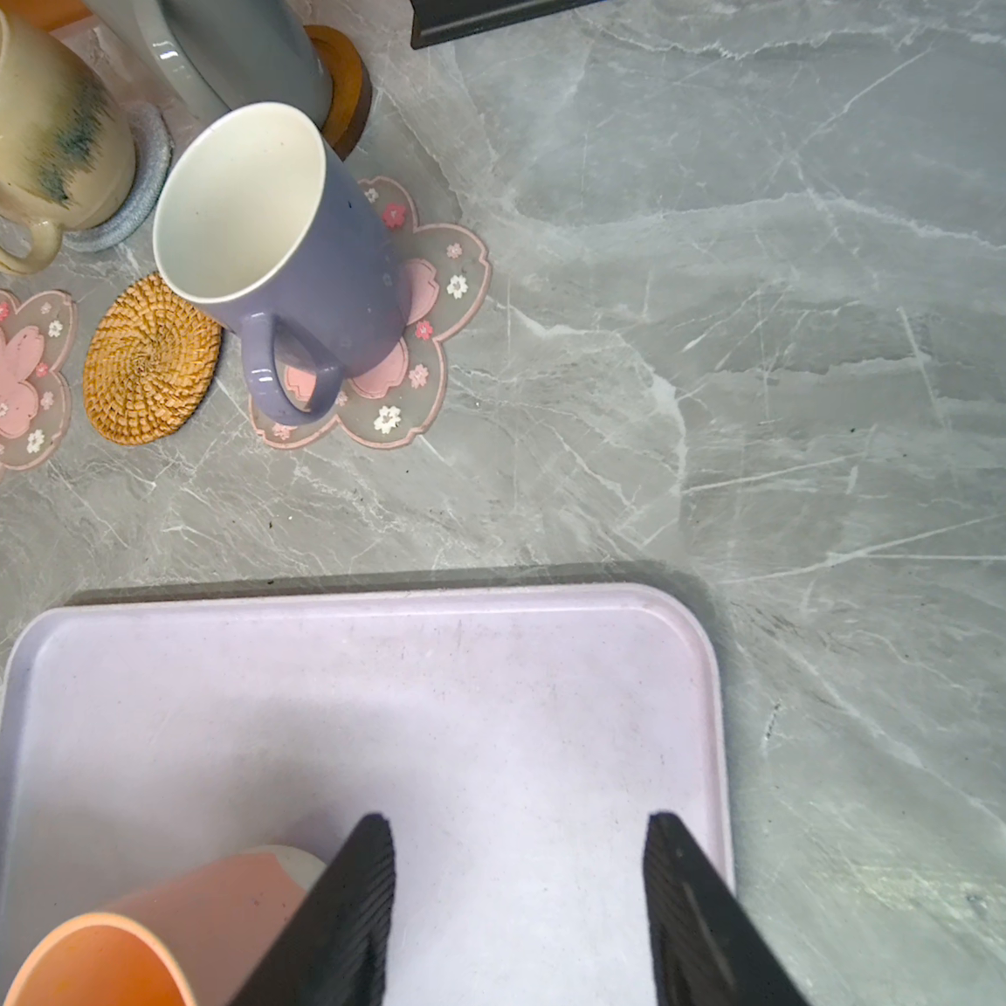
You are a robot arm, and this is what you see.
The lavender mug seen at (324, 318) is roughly 80 millimeters across.
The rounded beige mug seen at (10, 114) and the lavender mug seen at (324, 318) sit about 229 millimeters from each other.
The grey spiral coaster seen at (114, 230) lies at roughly 394 millimeters from the camera.
